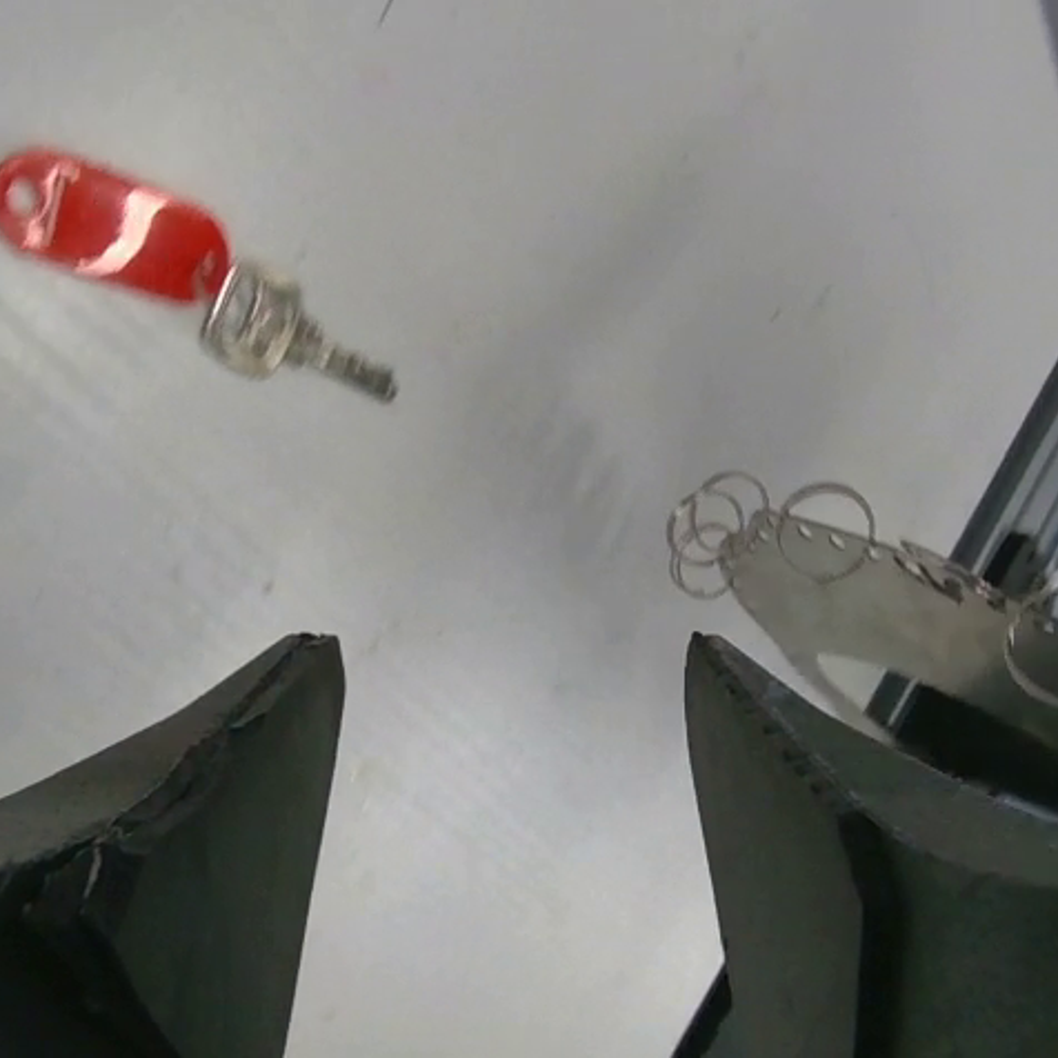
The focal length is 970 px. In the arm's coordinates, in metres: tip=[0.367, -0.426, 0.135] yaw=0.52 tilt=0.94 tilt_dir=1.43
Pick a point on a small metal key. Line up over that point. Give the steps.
Small metal key: pixel (261, 334)
Spot straight below the gripper: (224, 542)
Gap right in the image ≈ 0.011 m
Gap up in the image ≈ 0.049 m
Image right, in the arm's axes = (cos(yaw), sin(yaw)) = (cos(0.52), sin(0.52)) = (0.868, 0.497)
Image up, in the arm's axes = (-sin(yaw), cos(yaw)) = (-0.497, 0.868)
Move = gap right * image right + gap up * image up = 0.011 * (0.868, 0.497) + 0.049 * (-0.497, 0.868) = (-0.015, 0.048) m
New position = tip + move = (0.367, -0.426) + (-0.015, 0.048) = (0.352, -0.378) m
Distance to move = sqrt((-0.015)^2 + 0.048^2) = 0.050 m
Lined up before moving (within 0.02 m)? 0.050 >= 0.02, so no
